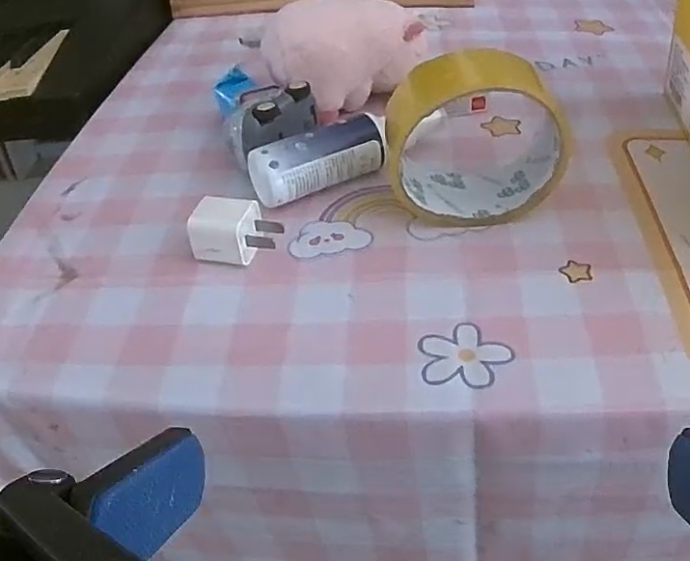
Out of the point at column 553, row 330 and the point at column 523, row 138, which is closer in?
The point at column 553, row 330

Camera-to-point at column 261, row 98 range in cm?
41.7 cm

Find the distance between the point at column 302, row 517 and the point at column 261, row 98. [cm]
23.6 cm

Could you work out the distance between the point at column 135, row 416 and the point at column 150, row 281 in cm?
8.1 cm

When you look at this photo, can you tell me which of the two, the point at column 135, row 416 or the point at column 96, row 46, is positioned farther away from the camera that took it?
The point at column 96, row 46

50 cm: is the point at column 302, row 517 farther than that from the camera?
No

